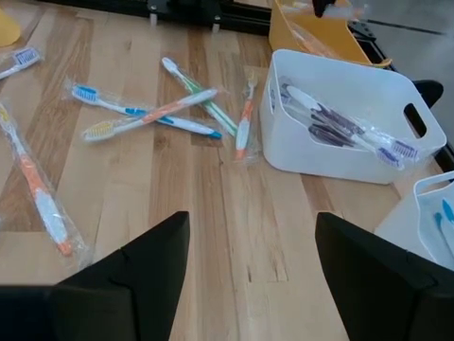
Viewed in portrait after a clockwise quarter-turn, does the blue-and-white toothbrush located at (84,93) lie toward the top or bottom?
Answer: top
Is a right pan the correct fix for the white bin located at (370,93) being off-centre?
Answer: yes
